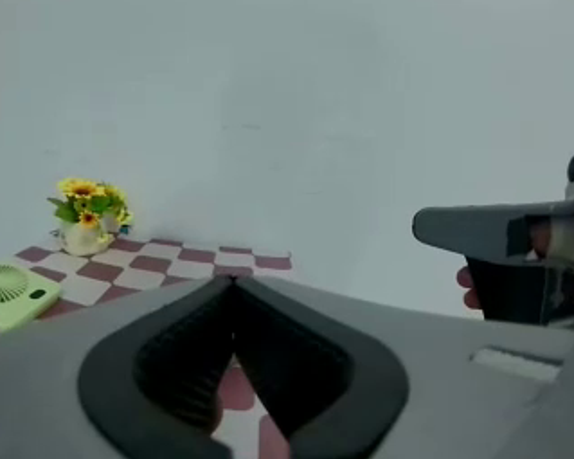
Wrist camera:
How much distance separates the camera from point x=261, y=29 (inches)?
The camera is 21.7 in from point x=261, y=29.
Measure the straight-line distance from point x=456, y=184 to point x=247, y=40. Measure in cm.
Just about 72.2 cm.
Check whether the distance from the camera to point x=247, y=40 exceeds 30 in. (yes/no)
no
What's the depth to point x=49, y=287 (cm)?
About 33.4 cm.
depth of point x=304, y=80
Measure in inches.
Close to 24.1 in.
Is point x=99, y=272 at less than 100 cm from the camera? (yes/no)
yes
